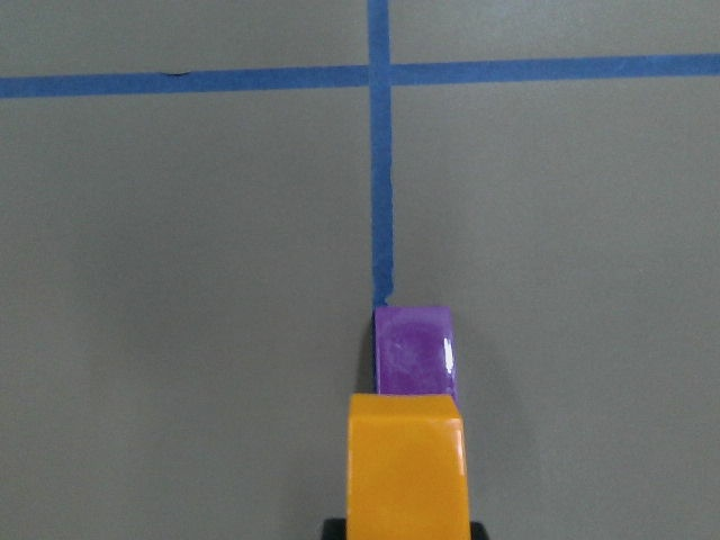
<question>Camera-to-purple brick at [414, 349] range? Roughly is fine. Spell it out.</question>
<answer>Twenty centimetres.</answer>
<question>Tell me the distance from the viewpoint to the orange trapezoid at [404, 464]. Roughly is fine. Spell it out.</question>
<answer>Fourteen centimetres.</answer>
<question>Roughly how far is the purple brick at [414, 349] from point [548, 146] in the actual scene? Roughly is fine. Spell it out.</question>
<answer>Eleven centimetres.</answer>
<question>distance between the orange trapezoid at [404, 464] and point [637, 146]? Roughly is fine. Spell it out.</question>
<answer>Eighteen centimetres.</answer>
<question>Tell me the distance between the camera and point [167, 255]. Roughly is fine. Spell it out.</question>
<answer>Twenty-four centimetres.</answer>
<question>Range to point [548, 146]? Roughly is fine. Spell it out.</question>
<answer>Twenty-three centimetres.</answer>
